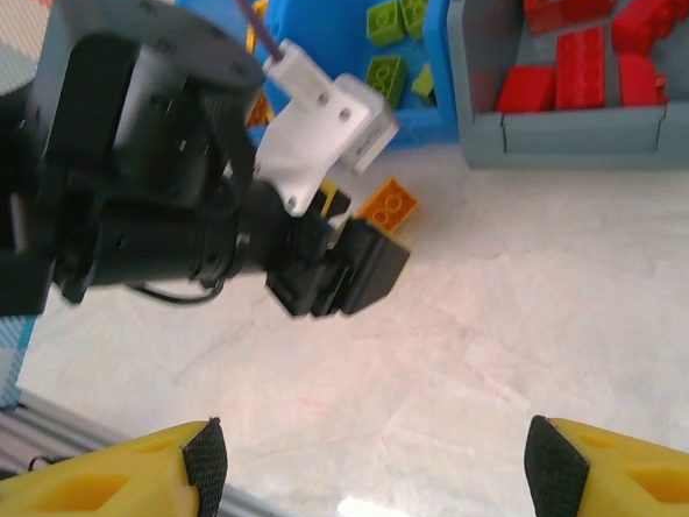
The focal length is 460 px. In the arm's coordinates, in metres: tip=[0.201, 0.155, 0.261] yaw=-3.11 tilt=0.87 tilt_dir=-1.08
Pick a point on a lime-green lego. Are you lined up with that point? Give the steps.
Lime-green lego: pixel (386, 27)
Spot straight below the gripper: (547, 420)
Offset right in the picture ≈ -0.097 m
Offset up in the picture ≈ 0.351 m
Picture right, in the arm's axes = (cos(yaw), sin(yaw)) = (cos(-3.11), sin(-3.11)) = (-1.000, -0.032)
Picture up, in the arm's axes = (-sin(yaw), cos(yaw)) = (0.032, -1.000)
Move = offset right × picture right + offset up × picture up = -0.097 × (-1.000, -0.032) + 0.351 × (0.032, -1.000) = (0.108, -0.348) m
Target = tip + move = (0.201, 0.155) + (0.108, -0.348) = (0.309, -0.193) m
Distance to move = √(0.108² + (-0.348)²) = 0.364 m
Lined up (within 0.02 m)? 0.364 ≥ 0.02, so no
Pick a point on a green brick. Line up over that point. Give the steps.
Green brick: pixel (386, 71)
Spot straight below the gripper: (547, 420)
Offset right in the picture ≈ -0.099 m
Offset up in the picture ≈ 0.304 m
Picture right, in the arm's axes = (cos(yaw), sin(yaw)) = (cos(-3.11), sin(-3.11)) = (-1.000, -0.032)
Picture up, in the arm's axes = (-sin(yaw), cos(yaw)) = (0.032, -1.000)
Move = offset right × picture right + offset up × picture up = -0.099 × (-1.000, -0.032) + 0.304 × (0.032, -1.000) = (0.109, -0.301) m
Target = tip + move = (0.201, 0.155) + (0.109, -0.301) = (0.310, -0.146) m
Distance to move = √(0.109² + (-0.301)²) = 0.320 m
Lined up before the move (within 0.02 m)? 0.320 ≥ 0.02, so no
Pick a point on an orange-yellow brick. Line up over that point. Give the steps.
Orange-yellow brick: pixel (391, 205)
Spot straight below the gripper: (547, 420)
Offset right in the picture ≈ -0.100 m
Offset up in the picture ≈ 0.170 m
Picture right, in the arm's axes = (cos(yaw), sin(yaw)) = (cos(-3.11), sin(-3.11)) = (-1.000, -0.032)
Picture up, in the arm's axes = (-sin(yaw), cos(yaw)) = (0.032, -1.000)
Move = offset right × picture right + offset up × picture up = -0.100 × (-1.000, -0.032) + 0.170 × (0.032, -1.000) = (0.105, -0.167) m
Target = tip + move = (0.201, 0.155) + (0.105, -0.167) = (0.306, -0.012) m
Distance to move = √(0.105² + (-0.167)²) = 0.197 m
Lined up before the move (within 0.02 m)? 0.197 ≥ 0.02, so no
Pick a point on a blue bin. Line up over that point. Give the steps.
Blue bin: pixel (324, 21)
Spot straight below the gripper: (547, 420)
Offset right in the picture ≈ -0.142 m
Offset up in the picture ≈ 0.346 m
Picture right, in the arm's axes = (cos(yaw), sin(yaw)) = (cos(-3.11), sin(-3.11)) = (-1.000, -0.032)
Picture up, in the arm's axes = (-sin(yaw), cos(yaw)) = (0.032, -1.000)
Move = offset right × picture right + offset up × picture up = -0.142 × (-1.000, -0.032) + 0.346 × (0.032, -1.000) = (0.153, -0.341) m
Target = tip + move = (0.201, 0.155) + (0.153, -0.341) = (0.354, -0.186) m
Distance to move = √(0.153² + (-0.341)²) = 0.374 m
Lined up before the move (within 0.02 m)? 0.374 ≥ 0.02, so no
